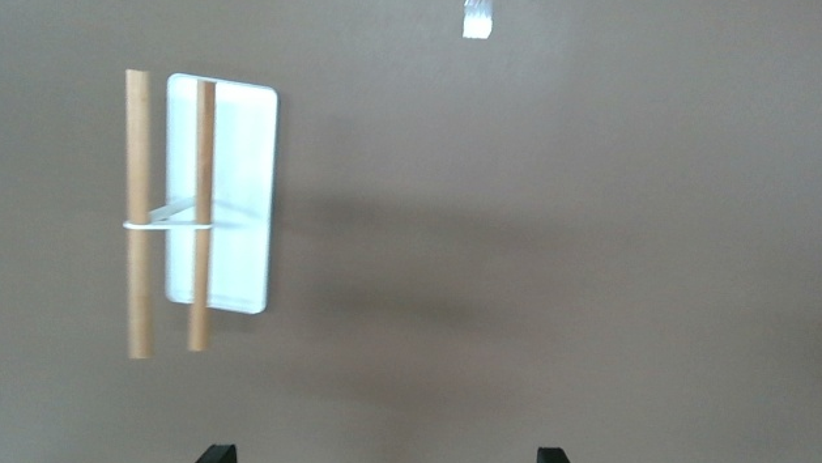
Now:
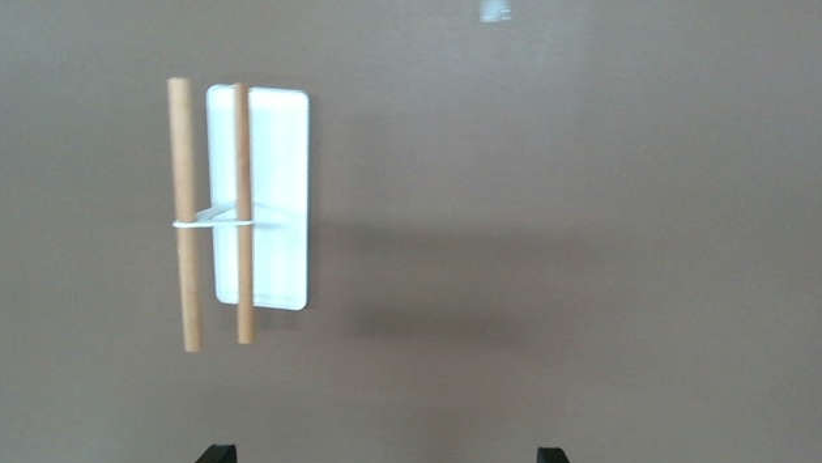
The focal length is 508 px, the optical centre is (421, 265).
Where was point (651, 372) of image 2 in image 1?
[606, 390]
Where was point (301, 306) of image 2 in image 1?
[259, 310]
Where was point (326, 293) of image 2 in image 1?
[286, 295]
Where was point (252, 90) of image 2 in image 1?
[218, 86]
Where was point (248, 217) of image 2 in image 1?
[207, 221]
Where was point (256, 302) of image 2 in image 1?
[211, 305]
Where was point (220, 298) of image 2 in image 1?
[171, 298]
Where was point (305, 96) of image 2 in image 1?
[274, 93]
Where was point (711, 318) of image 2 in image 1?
[666, 341]
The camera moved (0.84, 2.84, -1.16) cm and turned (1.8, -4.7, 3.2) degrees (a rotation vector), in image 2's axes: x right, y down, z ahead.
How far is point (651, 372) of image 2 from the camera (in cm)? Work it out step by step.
Same point in image 1: (606, 390)
Lens distortion: small
Without the rotation = (606, 390) rotated by (-1.8, 4.7, -3.2) degrees = (664, 400)
Disparity in y = 400 - 372 = 28 px
Pixels from centre = 400 - 265 = 135 px
Depth = (focal length * move down - pixels from centre * move ahead) / disparity = (508 * 2.84 - 135 * (-1.16)) / 28 = (1442.72 - (-156.6)) / 28 = 1599.32 / 28 = 57.1 cm
